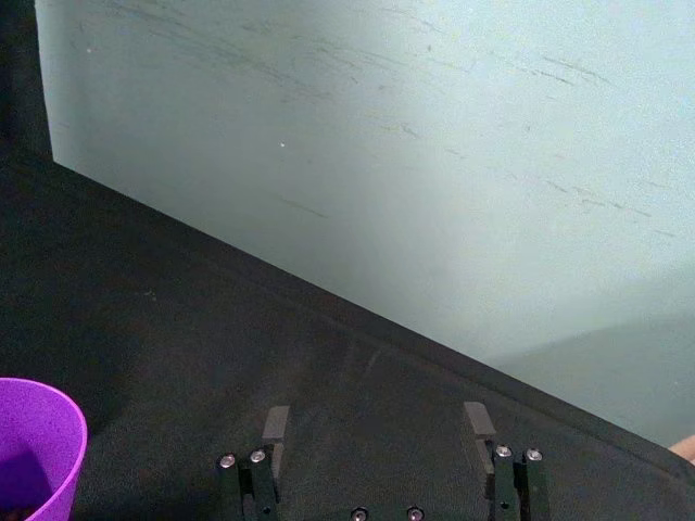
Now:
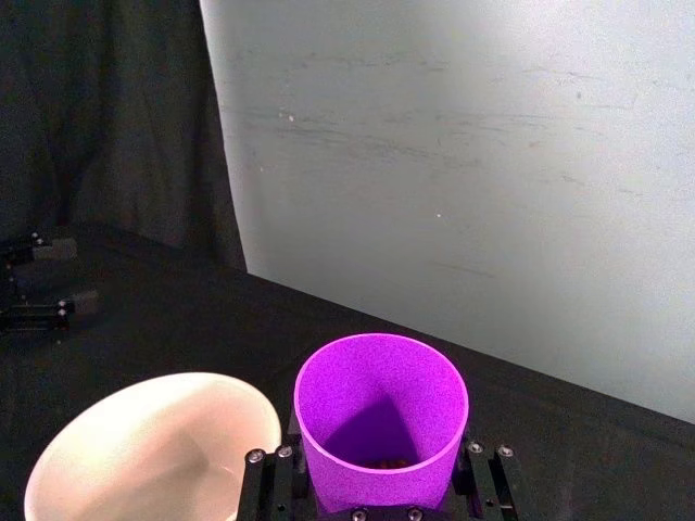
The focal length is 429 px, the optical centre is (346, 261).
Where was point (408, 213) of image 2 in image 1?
[252, 136]
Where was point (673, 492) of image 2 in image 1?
[418, 399]
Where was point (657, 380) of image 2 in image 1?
[448, 331]
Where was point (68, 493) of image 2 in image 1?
out of view
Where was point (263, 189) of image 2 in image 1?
[88, 76]
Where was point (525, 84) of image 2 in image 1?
[384, 22]
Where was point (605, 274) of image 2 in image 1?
[423, 228]
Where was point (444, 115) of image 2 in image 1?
[303, 36]
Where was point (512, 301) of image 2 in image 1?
[339, 244]
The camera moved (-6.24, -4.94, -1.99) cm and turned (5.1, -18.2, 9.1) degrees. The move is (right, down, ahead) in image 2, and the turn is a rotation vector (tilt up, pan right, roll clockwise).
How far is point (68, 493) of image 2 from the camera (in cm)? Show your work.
In image 1: out of view, so can't triangulate
Depth ≈ 24.4 cm
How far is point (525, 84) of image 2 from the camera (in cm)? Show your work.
In image 1: (384, 22)
Lens distortion: small
Corrected for the turn = (384, 22) rotated by (-5.1, 18.2, -9.1) degrees = (487, 42)
Shift in y = 42 − 84 = -42 px
Pixels from centre = 42 − 261 = -219 px
Depth = (focal length × move down − pixels from centre × move ahead) ÷ shift = (429 × (-4.94) − (-219) × (-1.99)) ÷ (-42) = (-2119.26 − 435.81) ÷ (-42) = -2555.07 ÷ (-42) = 60.8 cm
